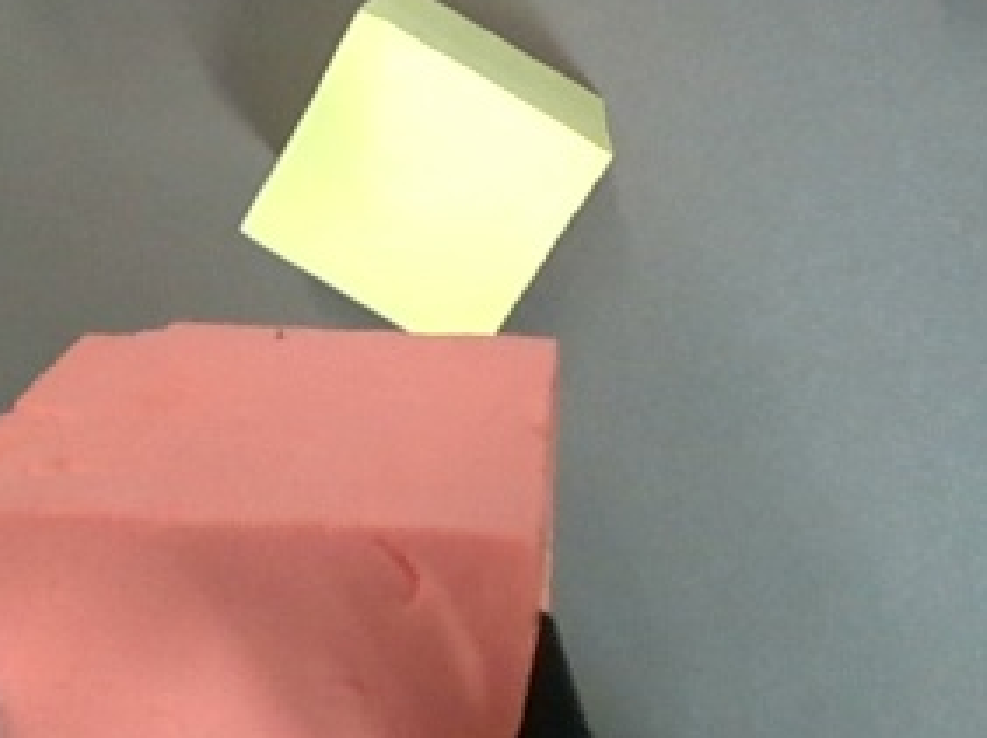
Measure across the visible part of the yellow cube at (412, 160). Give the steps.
Real size ≈ 6.3 cm
Edges: (311, 101), (556, 245)
Size in the image = √((556 - 311)² + (245 - 101)²) = 284 px
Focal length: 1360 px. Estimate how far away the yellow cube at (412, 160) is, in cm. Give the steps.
Distance = focal length × real size / size in the image = 1360 × 6.3 / 284 = 30.2 cm
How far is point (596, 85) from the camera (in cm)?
35.1
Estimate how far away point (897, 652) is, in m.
0.39
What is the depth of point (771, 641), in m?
0.39
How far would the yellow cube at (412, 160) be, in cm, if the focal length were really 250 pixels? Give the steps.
Distance = focal length × real size / size in the image = 250 × 6.3 / 284 = 5.5 cm
